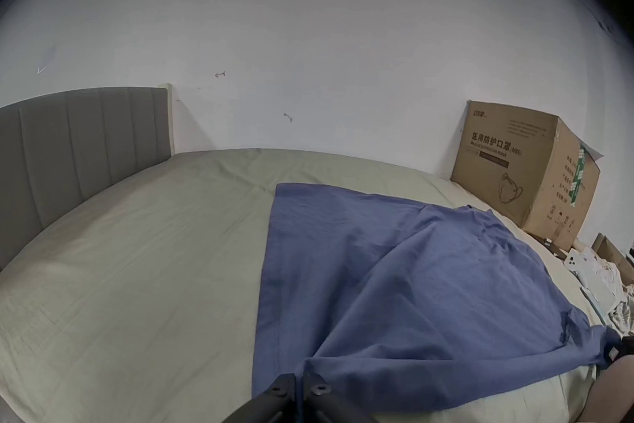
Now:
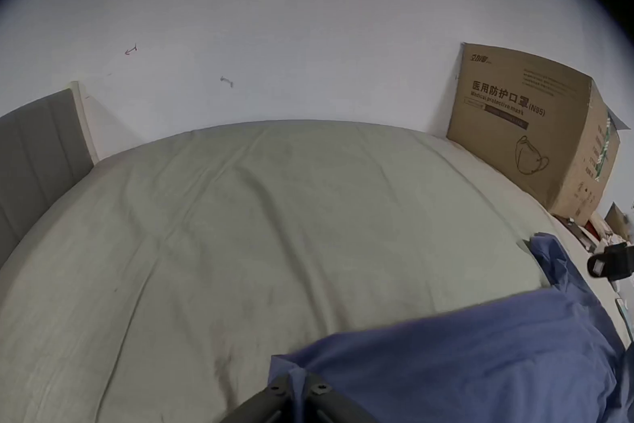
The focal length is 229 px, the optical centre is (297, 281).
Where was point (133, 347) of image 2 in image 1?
[261, 212]
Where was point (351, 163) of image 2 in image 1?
[368, 180]
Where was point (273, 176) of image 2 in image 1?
[323, 177]
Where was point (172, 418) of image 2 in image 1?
[284, 227]
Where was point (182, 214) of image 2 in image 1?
[274, 182]
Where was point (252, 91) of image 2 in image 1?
[305, 127]
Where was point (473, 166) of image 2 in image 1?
[460, 195]
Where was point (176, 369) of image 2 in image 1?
[285, 218]
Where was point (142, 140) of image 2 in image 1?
[215, 146]
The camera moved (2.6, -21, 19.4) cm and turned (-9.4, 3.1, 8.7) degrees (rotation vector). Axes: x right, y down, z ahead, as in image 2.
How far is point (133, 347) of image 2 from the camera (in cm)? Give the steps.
In image 1: (261, 212)
Lens distortion: too large to triangulate
Estimated depth ≈ 14.3 cm
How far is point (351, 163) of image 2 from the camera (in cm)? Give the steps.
In image 1: (368, 180)
Lens distortion: too large to triangulate
Estimated depth ≈ 37.4 cm
